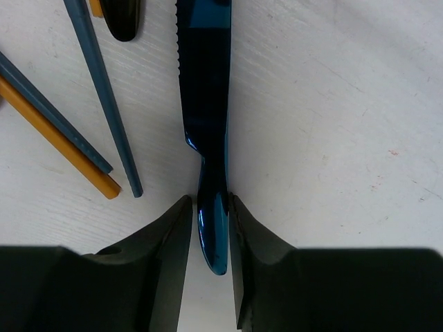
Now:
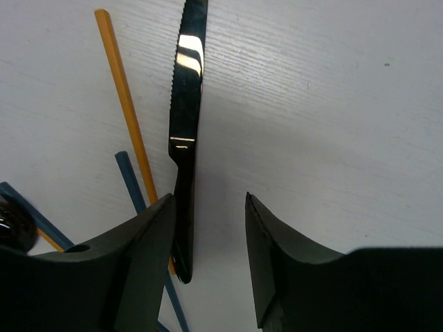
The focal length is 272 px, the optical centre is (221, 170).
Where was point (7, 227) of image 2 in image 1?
out of view
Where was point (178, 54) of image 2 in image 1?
out of view
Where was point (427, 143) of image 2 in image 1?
out of view
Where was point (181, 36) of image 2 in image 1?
out of view
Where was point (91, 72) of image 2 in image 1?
out of view
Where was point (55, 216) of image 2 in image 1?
out of view
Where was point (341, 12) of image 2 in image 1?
out of view
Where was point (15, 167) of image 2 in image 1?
out of view
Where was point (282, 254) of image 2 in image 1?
on the gripper
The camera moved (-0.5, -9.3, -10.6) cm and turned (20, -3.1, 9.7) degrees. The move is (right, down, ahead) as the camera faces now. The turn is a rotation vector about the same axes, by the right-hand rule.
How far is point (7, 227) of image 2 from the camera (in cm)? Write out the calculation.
In image 1: out of view, so can't triangulate
Estimated depth ≈ 18.0 cm
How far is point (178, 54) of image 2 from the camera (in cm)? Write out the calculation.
In image 1: out of view, so can't triangulate
Estimated depth ≈ 16.9 cm
